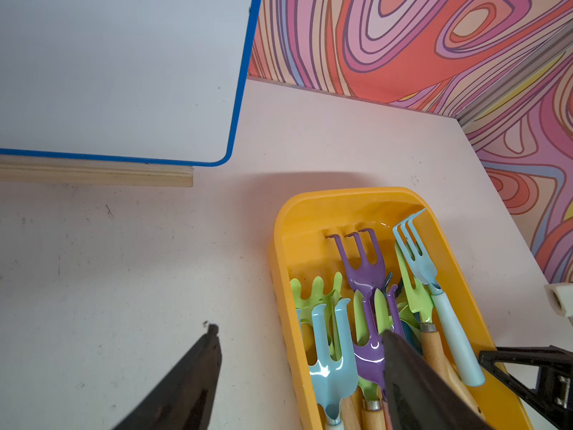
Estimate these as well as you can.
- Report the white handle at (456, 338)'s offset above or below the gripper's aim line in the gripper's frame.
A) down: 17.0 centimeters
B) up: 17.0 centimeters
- A)
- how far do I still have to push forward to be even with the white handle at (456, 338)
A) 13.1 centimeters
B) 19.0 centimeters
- A)
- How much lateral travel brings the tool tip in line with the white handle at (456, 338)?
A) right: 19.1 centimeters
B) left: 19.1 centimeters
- A)
